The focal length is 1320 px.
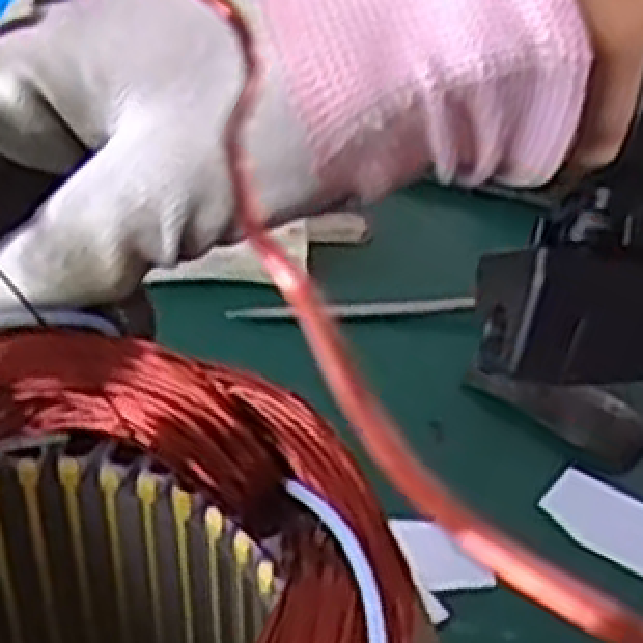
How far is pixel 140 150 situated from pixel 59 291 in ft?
0.111

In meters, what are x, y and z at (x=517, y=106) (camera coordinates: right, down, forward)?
(0.040, -0.044, 0.271)

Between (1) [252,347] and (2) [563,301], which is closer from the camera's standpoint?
(2) [563,301]

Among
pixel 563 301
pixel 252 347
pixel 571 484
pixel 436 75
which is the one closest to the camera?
pixel 436 75

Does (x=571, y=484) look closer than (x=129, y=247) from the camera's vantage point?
No

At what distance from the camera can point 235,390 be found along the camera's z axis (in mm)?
268

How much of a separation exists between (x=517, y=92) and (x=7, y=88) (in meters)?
0.103

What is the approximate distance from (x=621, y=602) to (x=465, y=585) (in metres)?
0.051

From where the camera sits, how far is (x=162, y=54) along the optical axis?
0.856 feet

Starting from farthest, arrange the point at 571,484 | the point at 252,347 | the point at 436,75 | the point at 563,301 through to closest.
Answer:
the point at 252,347 > the point at 571,484 > the point at 563,301 > the point at 436,75

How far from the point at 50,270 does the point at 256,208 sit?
44 mm

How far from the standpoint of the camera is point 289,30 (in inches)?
10.31

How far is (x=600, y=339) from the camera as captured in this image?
0.959ft

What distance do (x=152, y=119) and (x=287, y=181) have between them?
3.0 cm

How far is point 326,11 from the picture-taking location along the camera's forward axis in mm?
264

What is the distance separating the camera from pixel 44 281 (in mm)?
268

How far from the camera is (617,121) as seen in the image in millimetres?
279

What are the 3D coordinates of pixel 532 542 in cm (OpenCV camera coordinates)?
(7.1, 7.5, 46.5)

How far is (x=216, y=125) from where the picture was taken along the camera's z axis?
258mm

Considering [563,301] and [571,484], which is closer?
[563,301]

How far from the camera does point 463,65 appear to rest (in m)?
0.261

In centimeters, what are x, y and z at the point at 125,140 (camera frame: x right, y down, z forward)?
(-4.0, -3.7, 26.5)

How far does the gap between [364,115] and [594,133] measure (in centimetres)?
5.6
